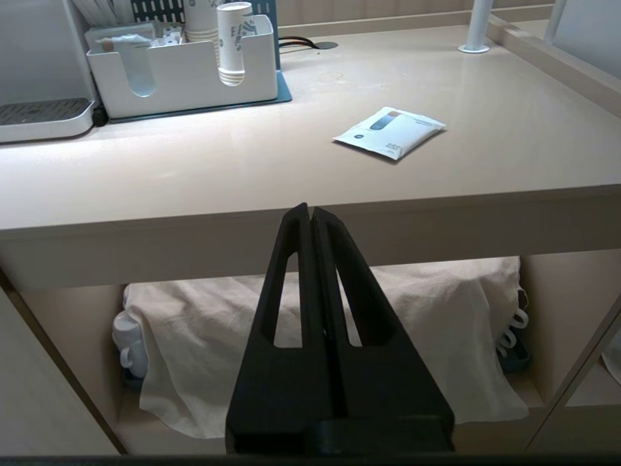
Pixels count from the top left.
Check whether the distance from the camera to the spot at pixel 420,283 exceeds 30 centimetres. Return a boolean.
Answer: True
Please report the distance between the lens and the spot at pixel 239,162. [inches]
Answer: 21.0 inches.
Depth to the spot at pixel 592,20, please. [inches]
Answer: 27.2 inches.
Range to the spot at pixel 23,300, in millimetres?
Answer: 517 millimetres.
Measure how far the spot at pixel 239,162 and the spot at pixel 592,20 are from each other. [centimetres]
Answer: 59.8 centimetres.
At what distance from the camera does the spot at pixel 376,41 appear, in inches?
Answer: 36.7 inches.
